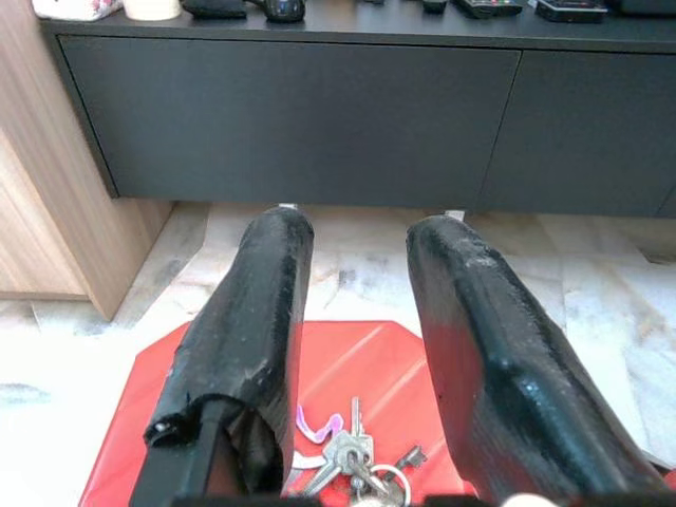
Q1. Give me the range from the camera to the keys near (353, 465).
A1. It's 27.9 cm away.

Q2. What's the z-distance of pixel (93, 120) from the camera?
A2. It's 78.6 cm away.

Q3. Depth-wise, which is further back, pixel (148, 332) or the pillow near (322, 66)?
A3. I can't spot any pillow.

